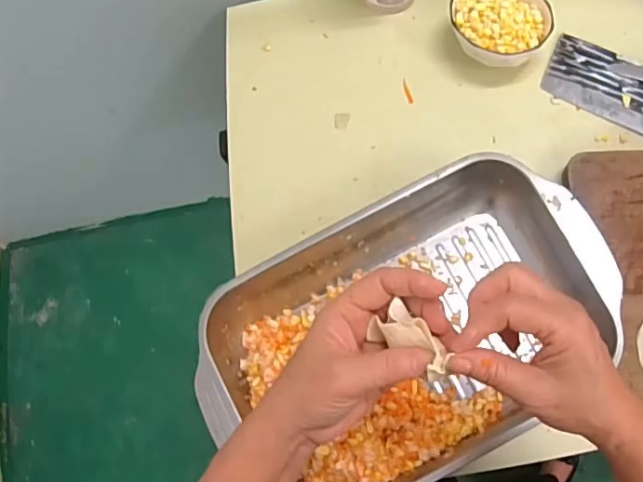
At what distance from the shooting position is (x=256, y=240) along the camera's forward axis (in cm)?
60.1

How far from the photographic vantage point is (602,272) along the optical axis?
471 millimetres

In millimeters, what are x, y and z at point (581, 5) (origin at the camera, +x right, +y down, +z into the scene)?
(317, -309, 631)

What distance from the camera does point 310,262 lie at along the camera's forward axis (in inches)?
21.32

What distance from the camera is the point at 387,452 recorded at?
1.597 feet

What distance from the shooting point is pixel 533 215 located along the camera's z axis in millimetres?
522

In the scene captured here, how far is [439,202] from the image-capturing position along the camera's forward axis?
0.557 metres

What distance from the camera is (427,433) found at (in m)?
0.489

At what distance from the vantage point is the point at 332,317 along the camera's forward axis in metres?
0.320

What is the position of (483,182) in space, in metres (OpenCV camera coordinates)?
(0.157, -0.060, 0.548)

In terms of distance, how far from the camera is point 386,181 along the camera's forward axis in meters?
0.601

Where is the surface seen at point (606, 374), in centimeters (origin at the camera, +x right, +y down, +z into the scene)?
(15.1, 7.0, 27.2)
